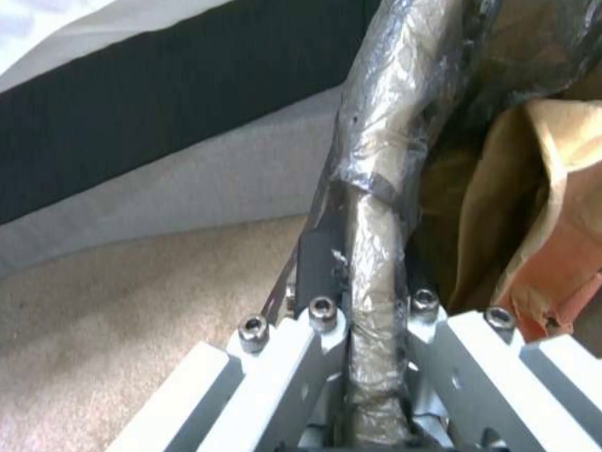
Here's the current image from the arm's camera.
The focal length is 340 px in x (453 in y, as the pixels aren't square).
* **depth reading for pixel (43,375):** 0.50 metres
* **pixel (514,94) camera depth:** 0.16 metres
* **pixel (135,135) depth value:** 0.41 metres
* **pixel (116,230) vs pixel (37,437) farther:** Pixel (116,230)
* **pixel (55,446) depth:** 0.45 metres
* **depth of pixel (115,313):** 0.53 metres
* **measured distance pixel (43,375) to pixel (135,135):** 0.32 metres
